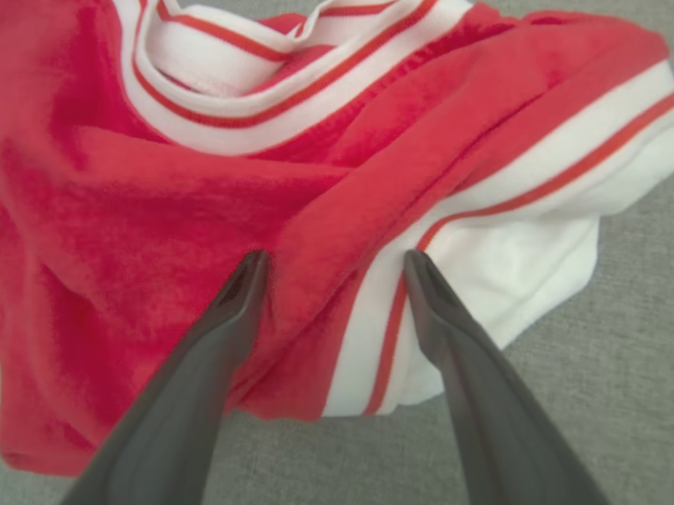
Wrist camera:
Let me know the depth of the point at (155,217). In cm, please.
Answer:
8.5 cm.
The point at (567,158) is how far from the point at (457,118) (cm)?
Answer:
2.8 cm.
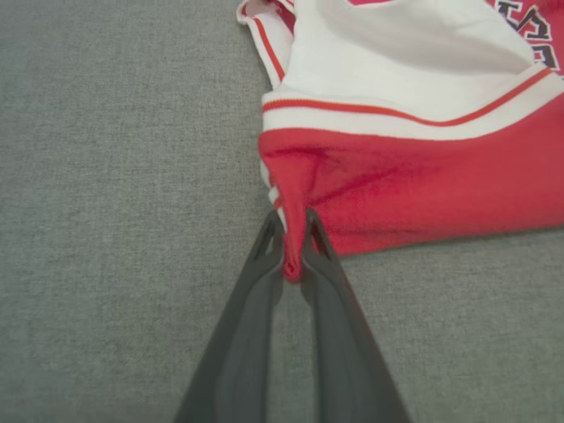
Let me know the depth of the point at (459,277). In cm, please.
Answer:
12.5 cm.
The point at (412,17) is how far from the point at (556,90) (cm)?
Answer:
8.1 cm.
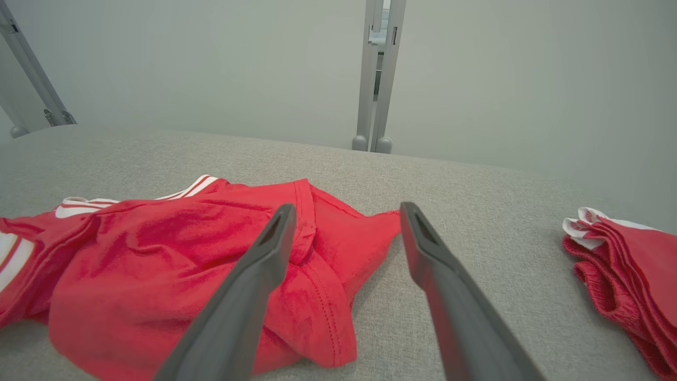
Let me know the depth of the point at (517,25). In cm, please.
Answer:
52.0 cm.
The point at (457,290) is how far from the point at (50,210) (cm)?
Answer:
41.7 cm.
